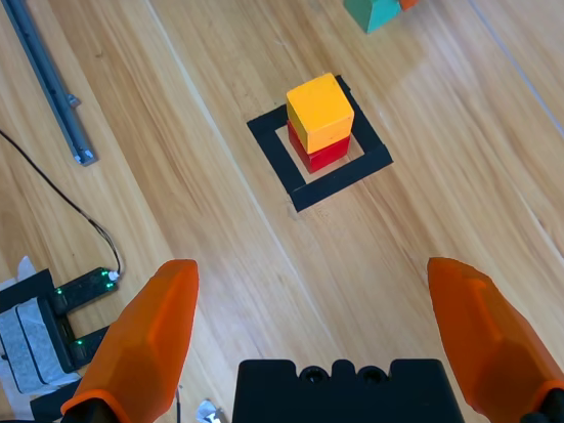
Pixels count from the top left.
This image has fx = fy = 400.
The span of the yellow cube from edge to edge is 49 millimetres.
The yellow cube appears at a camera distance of 307 millimetres.
